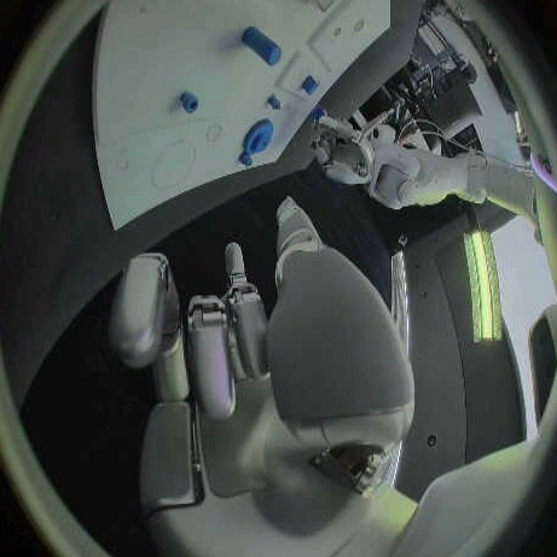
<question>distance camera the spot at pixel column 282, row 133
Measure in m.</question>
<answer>about 0.297 metres</answer>
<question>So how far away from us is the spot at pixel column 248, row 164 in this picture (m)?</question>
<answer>about 0.265 metres</answer>
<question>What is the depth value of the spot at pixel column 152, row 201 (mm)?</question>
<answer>about 168 millimetres</answer>
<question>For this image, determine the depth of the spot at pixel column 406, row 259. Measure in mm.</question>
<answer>about 2236 millimetres</answer>
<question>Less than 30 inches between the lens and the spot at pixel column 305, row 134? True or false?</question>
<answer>true</answer>
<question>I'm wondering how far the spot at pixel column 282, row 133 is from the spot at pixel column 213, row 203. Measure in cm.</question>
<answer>about 19.2 centimetres</answer>
